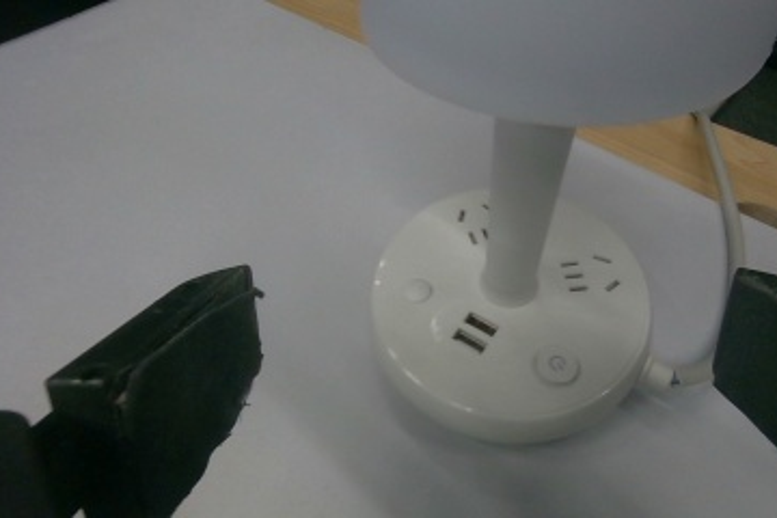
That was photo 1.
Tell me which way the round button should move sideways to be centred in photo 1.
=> left
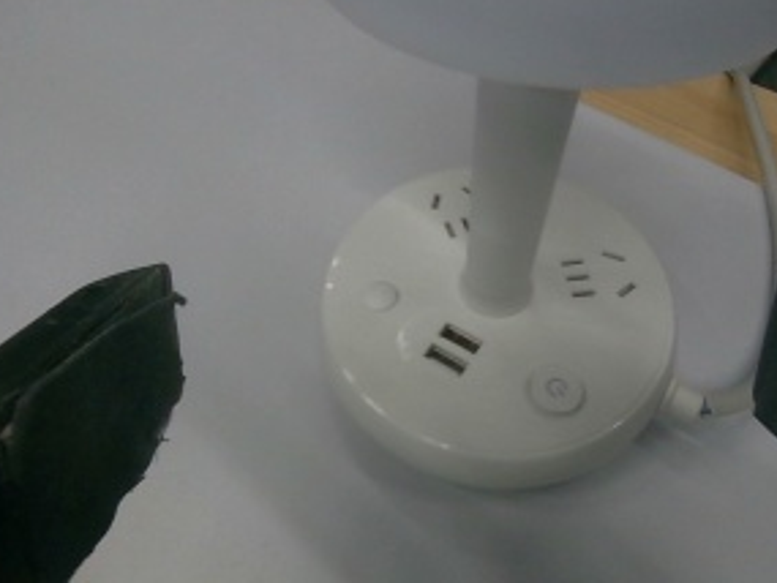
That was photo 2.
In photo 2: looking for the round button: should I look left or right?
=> right
